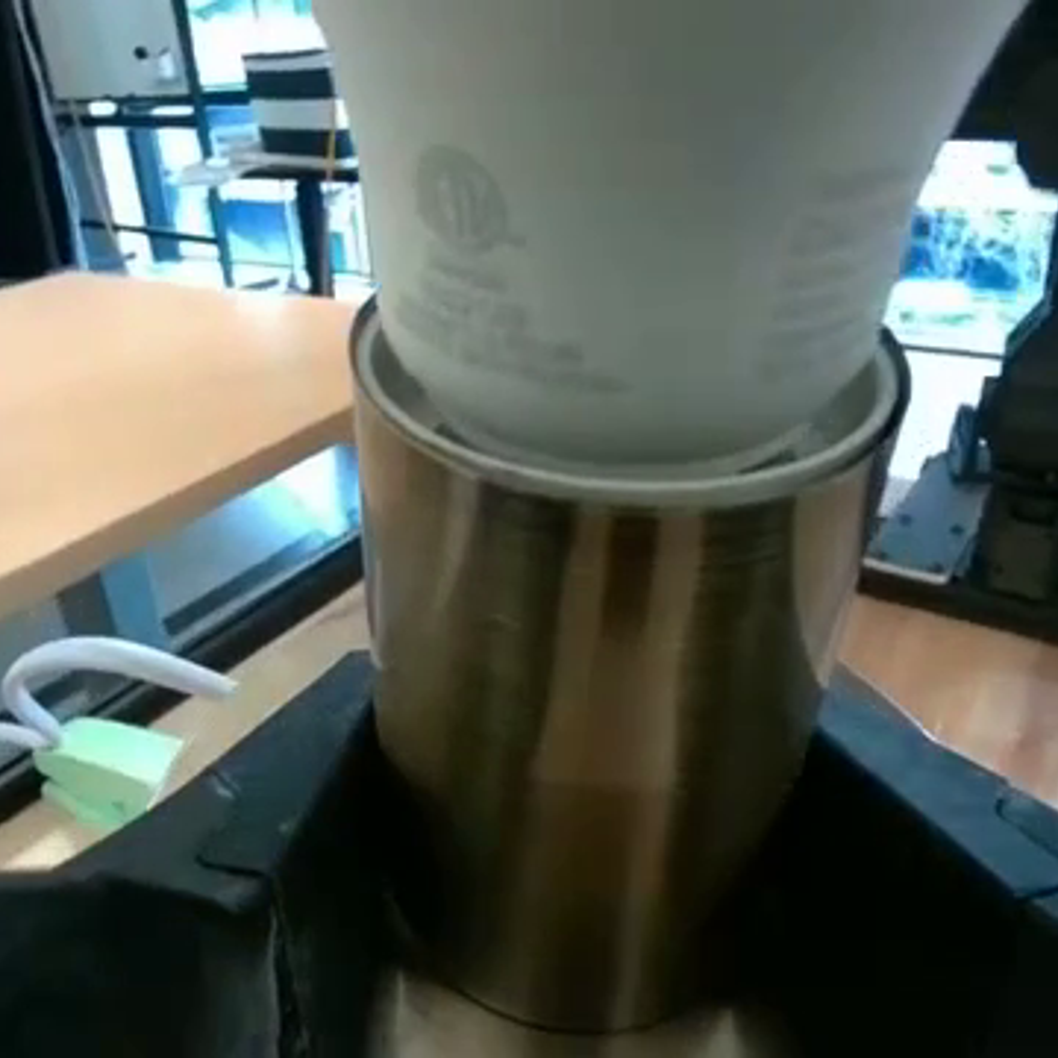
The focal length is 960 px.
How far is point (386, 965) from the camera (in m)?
0.09
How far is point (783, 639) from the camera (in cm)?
6.6
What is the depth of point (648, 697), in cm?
6.5
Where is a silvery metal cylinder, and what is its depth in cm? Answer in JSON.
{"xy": [606, 612], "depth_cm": 6.2}
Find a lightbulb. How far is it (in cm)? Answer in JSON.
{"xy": [645, 160], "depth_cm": 4.6}
